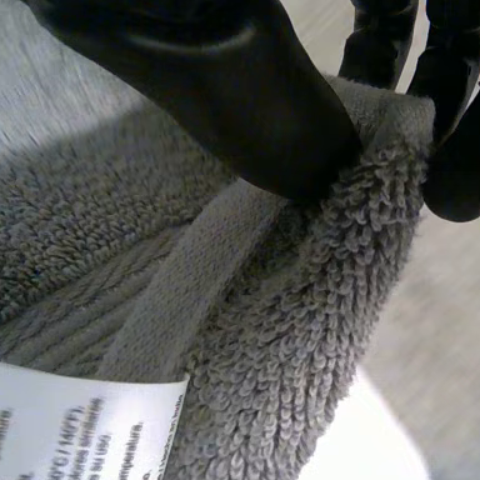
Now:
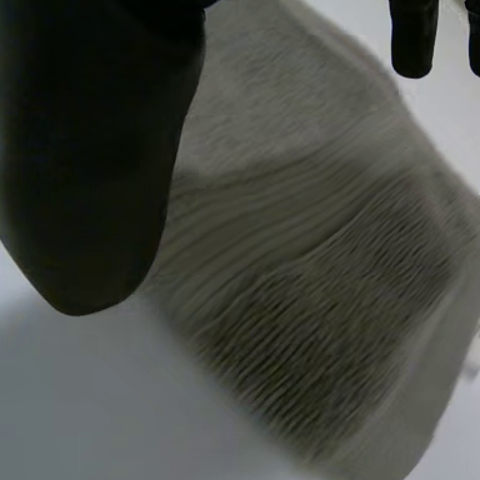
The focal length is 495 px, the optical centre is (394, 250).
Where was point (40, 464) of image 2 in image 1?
out of view
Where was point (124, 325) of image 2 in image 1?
out of view
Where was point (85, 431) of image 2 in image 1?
out of view
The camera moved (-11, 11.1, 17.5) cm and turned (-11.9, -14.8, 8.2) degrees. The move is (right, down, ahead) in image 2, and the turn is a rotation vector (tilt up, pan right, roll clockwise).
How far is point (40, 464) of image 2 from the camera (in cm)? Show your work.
In image 1: out of view, so can't triangulate
Depth by eye ≈ 11.8 cm
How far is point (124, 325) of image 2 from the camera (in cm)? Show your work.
In image 1: out of view, so can't triangulate
Depth by eye ≈ 14.5 cm
